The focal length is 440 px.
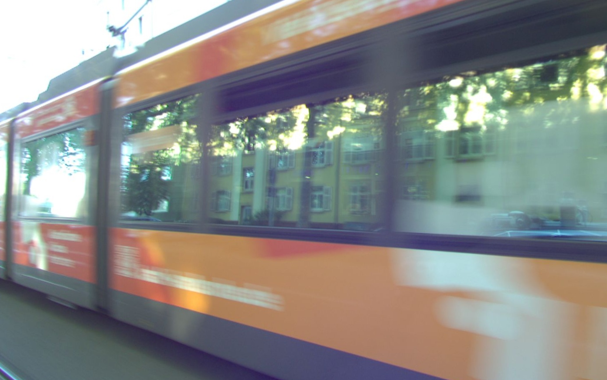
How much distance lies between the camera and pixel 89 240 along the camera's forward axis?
5.02 m

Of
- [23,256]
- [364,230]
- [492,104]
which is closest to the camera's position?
[492,104]

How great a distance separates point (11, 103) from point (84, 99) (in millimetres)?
3904

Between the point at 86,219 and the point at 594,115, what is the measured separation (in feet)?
16.3

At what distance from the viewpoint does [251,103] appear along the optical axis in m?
3.34

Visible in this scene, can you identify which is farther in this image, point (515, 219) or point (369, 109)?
point (369, 109)

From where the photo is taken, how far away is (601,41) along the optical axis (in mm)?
1823

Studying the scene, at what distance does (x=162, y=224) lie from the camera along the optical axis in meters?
4.04

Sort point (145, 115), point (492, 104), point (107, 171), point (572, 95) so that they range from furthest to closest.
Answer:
point (107, 171) → point (145, 115) → point (492, 104) → point (572, 95)

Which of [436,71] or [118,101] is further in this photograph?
[118,101]

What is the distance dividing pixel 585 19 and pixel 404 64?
34.2 inches

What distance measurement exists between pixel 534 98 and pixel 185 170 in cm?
287

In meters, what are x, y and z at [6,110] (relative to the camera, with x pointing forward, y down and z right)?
(8.09, -1.44, -5.56)

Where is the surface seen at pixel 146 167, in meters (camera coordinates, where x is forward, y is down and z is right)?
(4.56, -0.23, -1.66)

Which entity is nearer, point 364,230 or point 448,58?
point 448,58

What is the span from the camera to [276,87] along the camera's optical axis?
9.83 feet

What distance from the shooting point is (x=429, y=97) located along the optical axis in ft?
7.76

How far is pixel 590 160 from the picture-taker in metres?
1.89

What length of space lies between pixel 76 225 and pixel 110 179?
98 centimetres

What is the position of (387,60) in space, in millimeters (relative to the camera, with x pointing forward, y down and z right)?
(2571, -737, 488)

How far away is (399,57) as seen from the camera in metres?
2.49

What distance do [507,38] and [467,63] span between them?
0.21 metres

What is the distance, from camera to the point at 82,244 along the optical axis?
17.0ft
